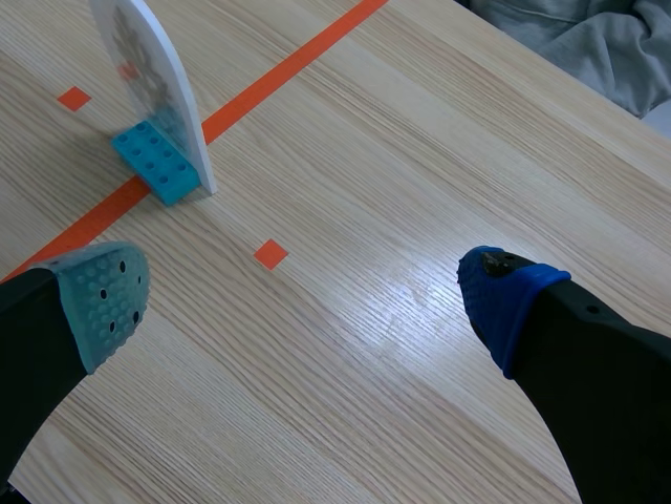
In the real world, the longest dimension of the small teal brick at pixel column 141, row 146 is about 0.07 metres.
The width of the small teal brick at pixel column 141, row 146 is 0.03 metres.
